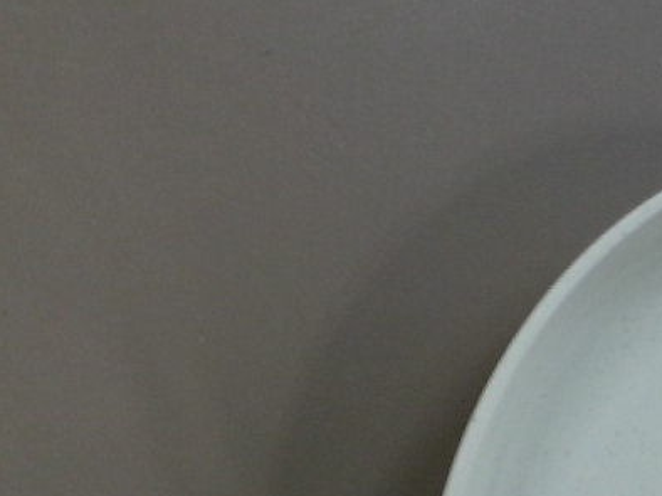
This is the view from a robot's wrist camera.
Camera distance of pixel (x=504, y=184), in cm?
17.5 centimeters

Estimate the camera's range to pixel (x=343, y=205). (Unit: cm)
16.7 centimeters

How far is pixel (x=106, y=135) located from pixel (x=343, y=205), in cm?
4.9 centimeters

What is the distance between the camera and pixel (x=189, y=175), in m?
0.161 meters

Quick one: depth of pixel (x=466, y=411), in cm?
16.6 centimeters

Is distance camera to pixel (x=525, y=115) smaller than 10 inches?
Yes

